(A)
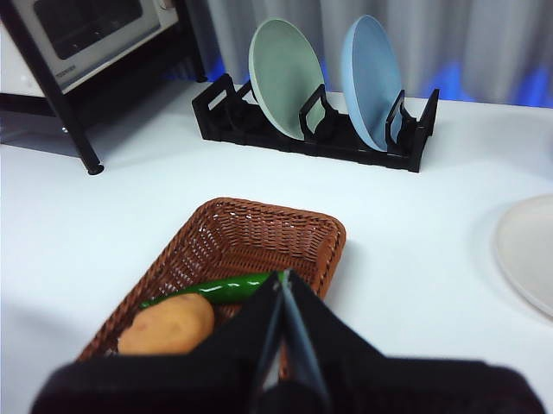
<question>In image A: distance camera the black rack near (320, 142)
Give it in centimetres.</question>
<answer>65.0 cm</answer>
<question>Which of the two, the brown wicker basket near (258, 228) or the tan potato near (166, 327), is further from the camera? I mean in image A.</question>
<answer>The brown wicker basket</answer>
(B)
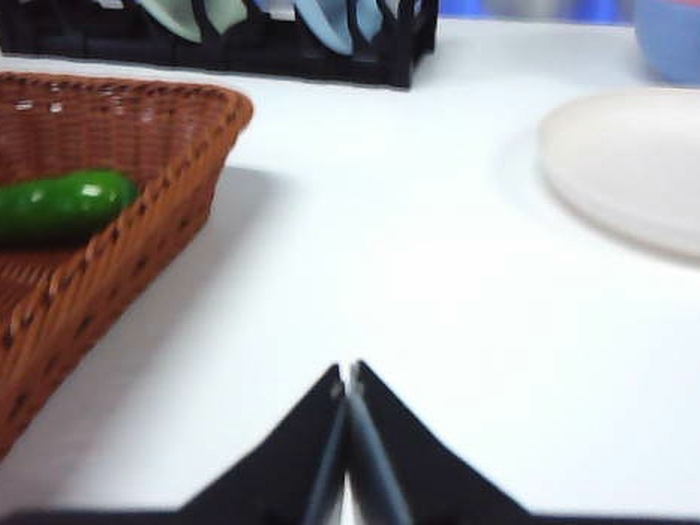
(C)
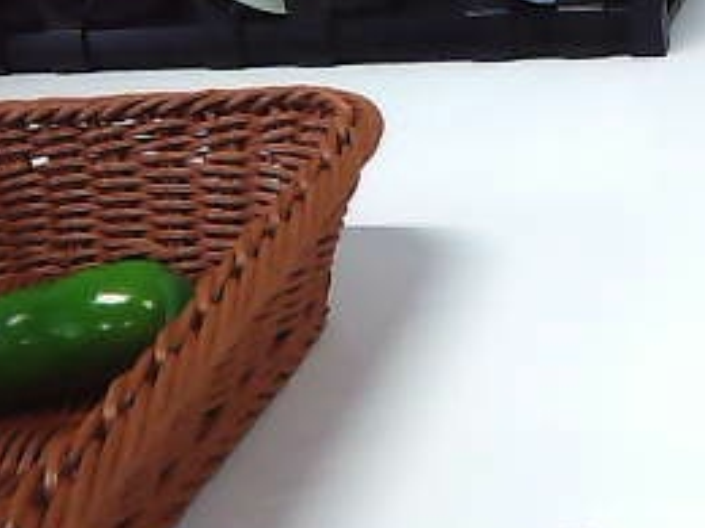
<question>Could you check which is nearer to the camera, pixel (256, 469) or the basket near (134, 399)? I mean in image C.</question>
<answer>The basket near (134, 399)</answer>
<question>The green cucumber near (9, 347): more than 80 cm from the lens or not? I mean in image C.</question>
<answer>No</answer>
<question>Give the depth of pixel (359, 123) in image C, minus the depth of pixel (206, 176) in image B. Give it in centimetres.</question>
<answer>5.0 cm</answer>
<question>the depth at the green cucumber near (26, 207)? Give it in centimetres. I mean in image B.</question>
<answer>32.5 cm</answer>
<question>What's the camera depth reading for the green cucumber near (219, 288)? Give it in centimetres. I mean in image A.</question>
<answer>42.3 cm</answer>
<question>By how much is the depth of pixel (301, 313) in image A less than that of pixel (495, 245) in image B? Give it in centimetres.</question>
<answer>26.9 cm</answer>
